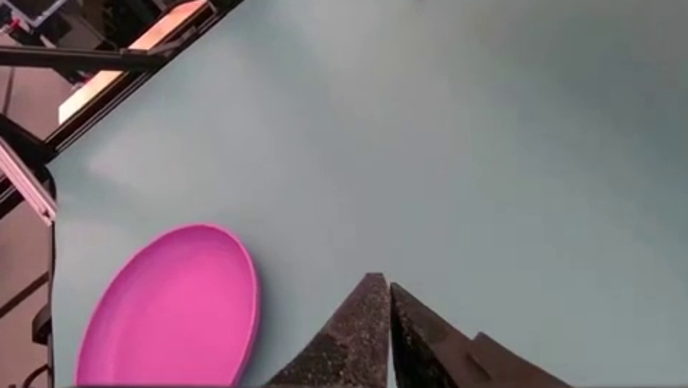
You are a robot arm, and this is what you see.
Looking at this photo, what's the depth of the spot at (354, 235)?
It's 37.4 cm away.

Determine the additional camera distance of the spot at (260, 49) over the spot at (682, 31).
Depth difference is 24.9 cm.

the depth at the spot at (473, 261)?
The camera is 31.9 cm from the spot at (473, 261).

